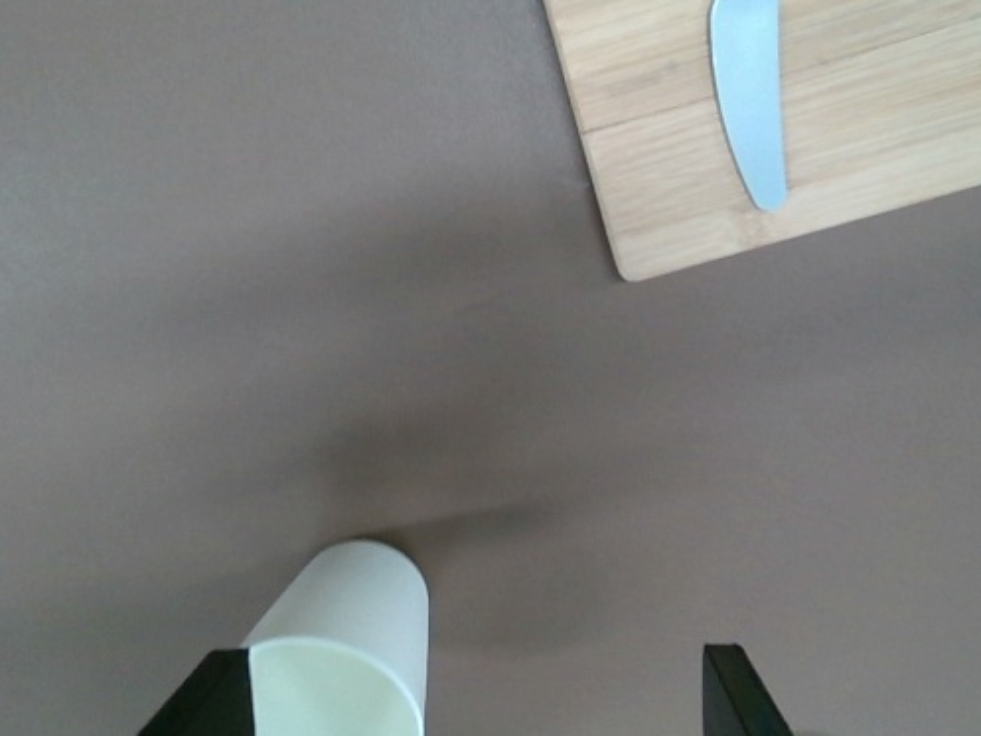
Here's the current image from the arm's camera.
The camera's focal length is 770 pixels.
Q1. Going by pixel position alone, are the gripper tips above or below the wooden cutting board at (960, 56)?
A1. Below.

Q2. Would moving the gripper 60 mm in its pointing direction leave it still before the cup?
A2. Yes.

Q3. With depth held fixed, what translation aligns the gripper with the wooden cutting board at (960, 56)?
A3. 159 mm to the right, then 158 mm up.

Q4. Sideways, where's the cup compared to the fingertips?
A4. 57 mm to the left.

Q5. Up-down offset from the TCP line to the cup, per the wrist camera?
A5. 53 mm down.

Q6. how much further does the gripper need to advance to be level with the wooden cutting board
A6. Around 110 mm.

